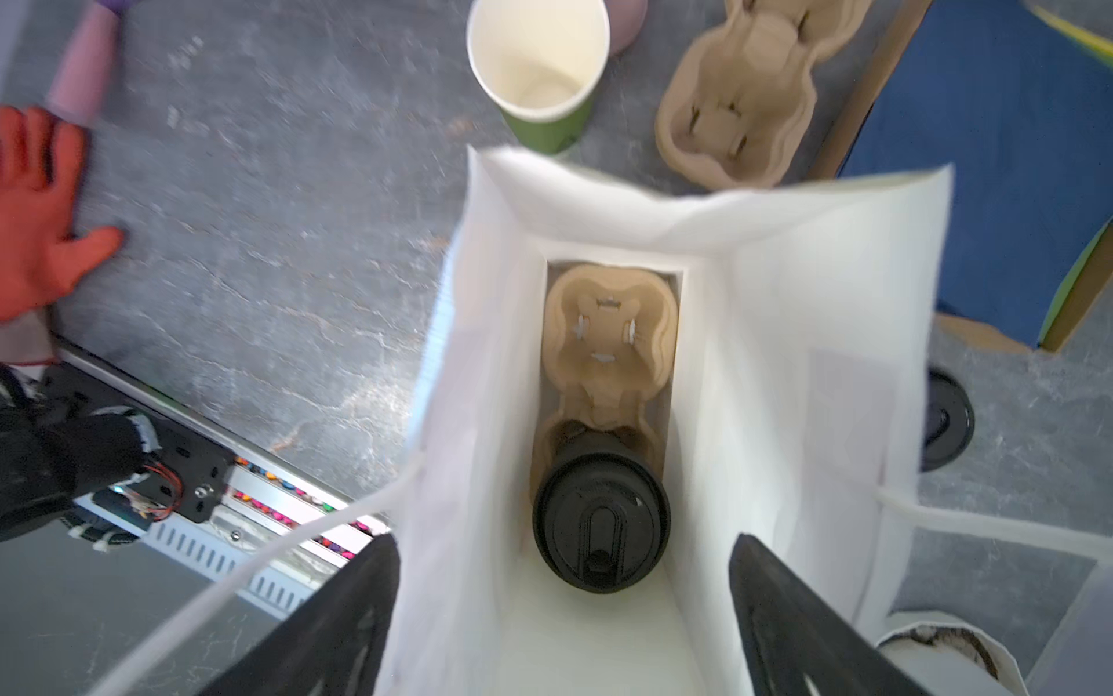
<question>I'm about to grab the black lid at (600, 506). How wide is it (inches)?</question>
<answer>3.3 in</answer>
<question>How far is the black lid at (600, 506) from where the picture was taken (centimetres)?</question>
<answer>24.1 cm</answer>
